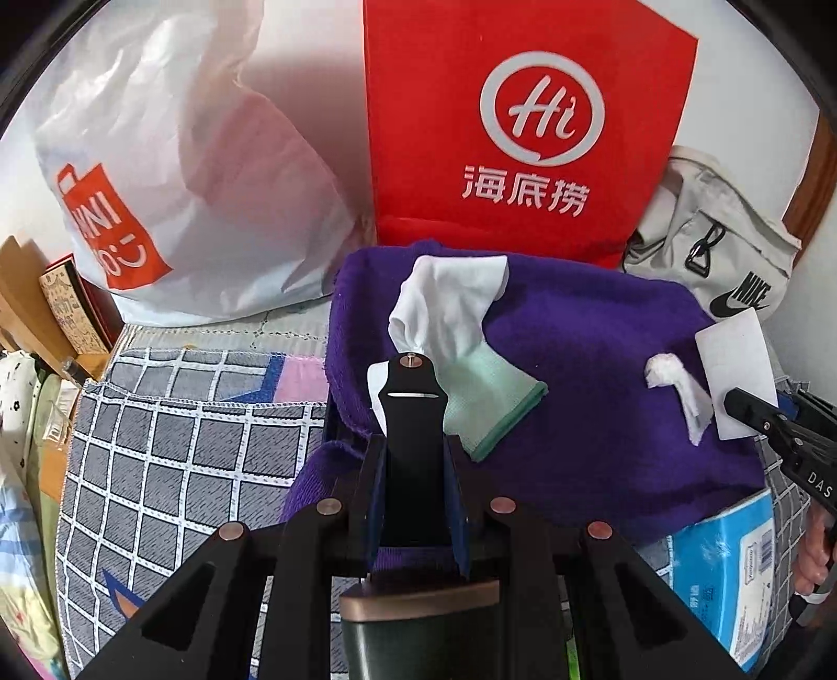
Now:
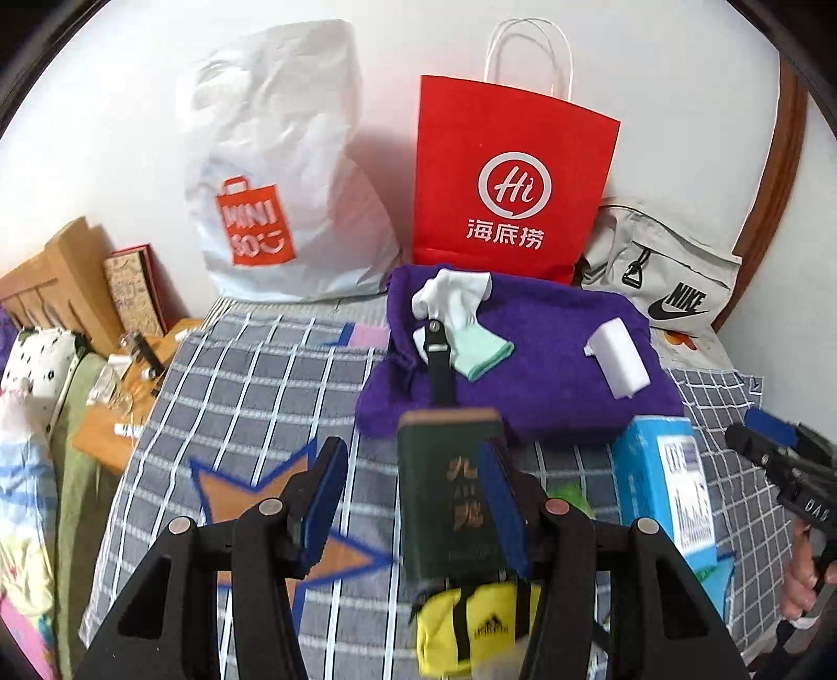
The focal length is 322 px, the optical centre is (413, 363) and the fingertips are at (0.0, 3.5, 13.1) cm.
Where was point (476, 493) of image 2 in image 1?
out of view
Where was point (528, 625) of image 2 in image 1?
out of view
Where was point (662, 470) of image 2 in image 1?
[737, 584]
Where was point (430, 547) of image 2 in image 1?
out of view
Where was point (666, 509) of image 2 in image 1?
[727, 634]
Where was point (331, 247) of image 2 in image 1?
[221, 239]
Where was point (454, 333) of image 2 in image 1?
[450, 367]
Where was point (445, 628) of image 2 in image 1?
out of view
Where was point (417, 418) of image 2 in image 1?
[366, 611]
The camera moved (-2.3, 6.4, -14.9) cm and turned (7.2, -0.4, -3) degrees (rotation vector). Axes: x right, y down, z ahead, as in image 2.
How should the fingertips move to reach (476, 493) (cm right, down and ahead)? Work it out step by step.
Same point in image 1: out of view, so can't triangulate
Depth by eye ≈ 19.4 cm
Right of the camera ≈ 4.1 cm
Down from the camera ≈ 8.4 cm
From the fingertips = (right, down, depth) - fingertips = (4.1, 8.4, 19.4) - (0.0, 3.5, 13.1) = (4.1, 4.9, 6.3) cm
Is that point where the fingertips would close? no
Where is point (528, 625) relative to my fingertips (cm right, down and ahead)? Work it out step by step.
Same point in image 1: out of view, so can't triangulate
Depth by eye ≈ 16.3 cm
Right of the camera ≈ 8.2 cm
Down from the camera ≈ 18.8 cm
From the fingertips = (right, down, depth) - fingertips = (8.2, 18.8, 16.3) - (0.0, 3.5, 13.1) = (8.2, 15.3, 3.2) cm
Is that point where the fingertips would close? no
